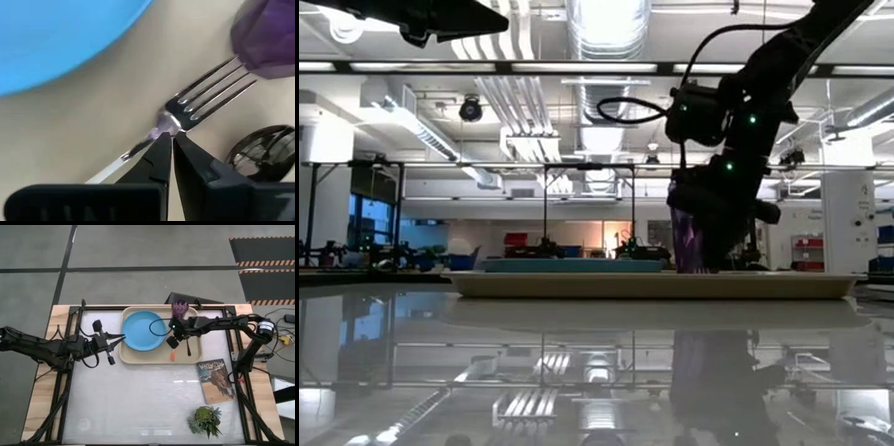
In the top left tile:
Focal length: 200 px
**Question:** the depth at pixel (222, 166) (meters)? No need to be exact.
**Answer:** I'd say 0.07 meters.

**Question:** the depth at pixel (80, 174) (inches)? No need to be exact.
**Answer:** Close to 5 inches.

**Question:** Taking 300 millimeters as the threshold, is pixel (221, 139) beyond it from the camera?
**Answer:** Nope

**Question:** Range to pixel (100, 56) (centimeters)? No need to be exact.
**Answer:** The camera is 14 centimeters from pixel (100, 56).

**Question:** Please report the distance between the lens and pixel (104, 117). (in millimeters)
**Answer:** Roughly 134 millimeters from the viewpoint.

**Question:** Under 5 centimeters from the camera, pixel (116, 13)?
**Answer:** Nope

